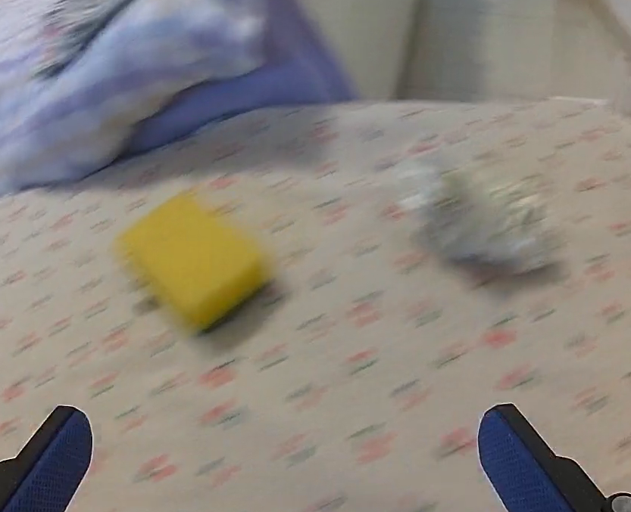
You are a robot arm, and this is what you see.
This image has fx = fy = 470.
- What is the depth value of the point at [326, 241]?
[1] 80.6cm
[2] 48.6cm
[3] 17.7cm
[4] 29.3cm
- [4] 29.3cm
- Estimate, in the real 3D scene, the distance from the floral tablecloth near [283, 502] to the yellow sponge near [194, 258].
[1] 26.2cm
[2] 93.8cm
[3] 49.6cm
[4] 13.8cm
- [4] 13.8cm
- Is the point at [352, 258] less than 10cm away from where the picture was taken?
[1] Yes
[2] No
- [2] No
